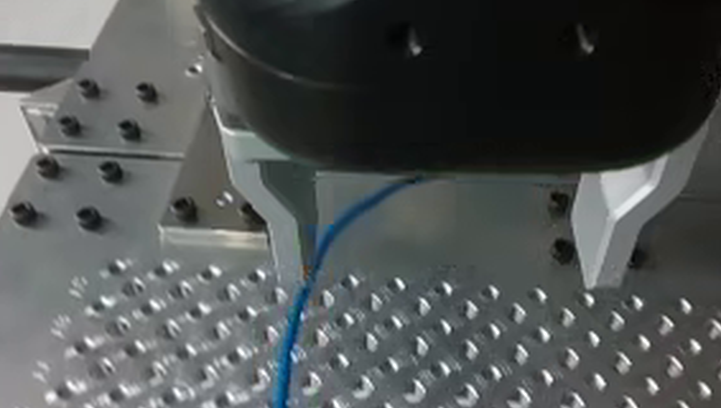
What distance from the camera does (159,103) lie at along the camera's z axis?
16.22 inches

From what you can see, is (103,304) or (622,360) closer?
(622,360)

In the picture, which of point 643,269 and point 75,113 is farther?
point 75,113

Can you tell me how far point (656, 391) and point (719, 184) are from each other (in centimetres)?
12.7

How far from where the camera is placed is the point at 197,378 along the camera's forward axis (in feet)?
0.98

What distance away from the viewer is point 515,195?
1.195 feet

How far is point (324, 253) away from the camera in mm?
339

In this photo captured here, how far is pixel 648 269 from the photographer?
33.3 cm

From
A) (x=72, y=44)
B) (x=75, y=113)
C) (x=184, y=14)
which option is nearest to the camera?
(x=75, y=113)

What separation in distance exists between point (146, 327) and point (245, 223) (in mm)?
63

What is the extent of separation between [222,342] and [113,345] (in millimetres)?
43

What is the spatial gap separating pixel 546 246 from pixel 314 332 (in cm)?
11.1

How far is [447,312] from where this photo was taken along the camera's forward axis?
12.52 inches

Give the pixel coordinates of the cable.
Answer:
(284, 386)

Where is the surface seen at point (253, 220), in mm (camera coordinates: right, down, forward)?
(-48, 7, 347)

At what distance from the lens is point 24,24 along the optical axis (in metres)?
1.63

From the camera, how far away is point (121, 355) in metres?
0.30

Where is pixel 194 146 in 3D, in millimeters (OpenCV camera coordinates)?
(-81, -28, 383)
